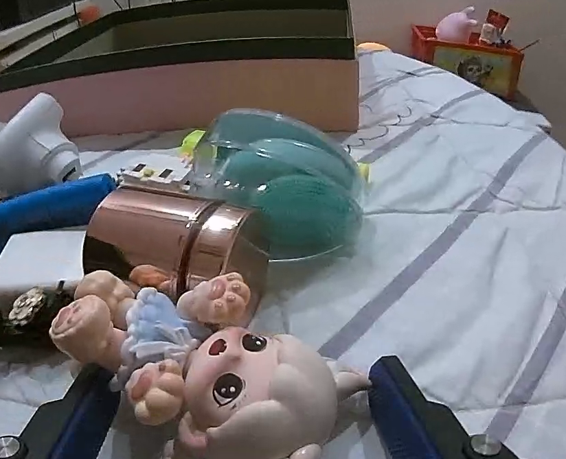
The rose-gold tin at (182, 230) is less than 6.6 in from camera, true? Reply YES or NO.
YES
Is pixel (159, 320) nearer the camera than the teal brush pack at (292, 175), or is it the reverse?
pixel (159, 320)
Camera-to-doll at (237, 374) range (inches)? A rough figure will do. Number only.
4
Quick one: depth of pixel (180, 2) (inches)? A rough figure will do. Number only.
17
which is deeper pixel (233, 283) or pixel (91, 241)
pixel (91, 241)
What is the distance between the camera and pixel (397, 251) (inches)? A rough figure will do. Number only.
6
